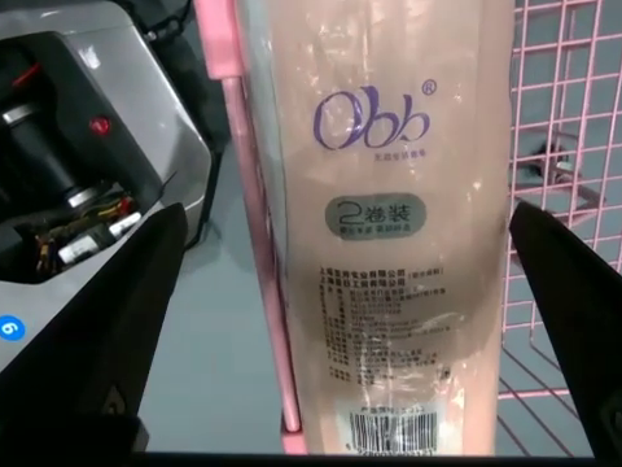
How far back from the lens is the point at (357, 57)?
Approximately 9.8 cm
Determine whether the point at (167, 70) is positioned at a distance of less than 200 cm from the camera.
Yep
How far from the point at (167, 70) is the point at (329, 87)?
Approximately 59.5 cm
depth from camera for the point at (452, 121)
Approximately 10.4 cm
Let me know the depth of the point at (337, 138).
Approximately 10.5 cm
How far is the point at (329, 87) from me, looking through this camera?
Approximately 10.2 cm
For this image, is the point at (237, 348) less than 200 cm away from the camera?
Yep
